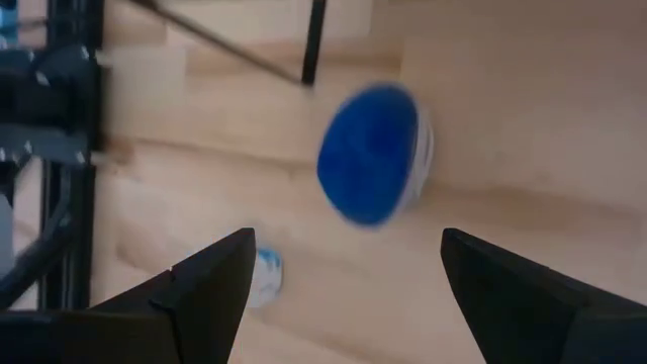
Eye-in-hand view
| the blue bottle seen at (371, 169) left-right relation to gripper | right |
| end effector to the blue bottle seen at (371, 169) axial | 1.4 inches |
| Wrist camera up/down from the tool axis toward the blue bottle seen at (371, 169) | up |
